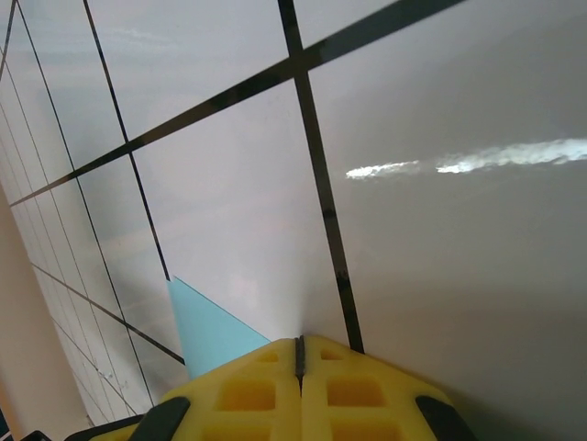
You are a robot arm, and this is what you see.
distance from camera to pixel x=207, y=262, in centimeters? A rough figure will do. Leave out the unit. 12
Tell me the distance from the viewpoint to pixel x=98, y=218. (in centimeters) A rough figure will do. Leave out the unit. 21
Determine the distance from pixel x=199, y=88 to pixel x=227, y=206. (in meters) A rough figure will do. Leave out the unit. 0.03
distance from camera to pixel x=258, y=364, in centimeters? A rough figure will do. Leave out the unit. 8
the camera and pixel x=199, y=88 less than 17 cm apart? Yes
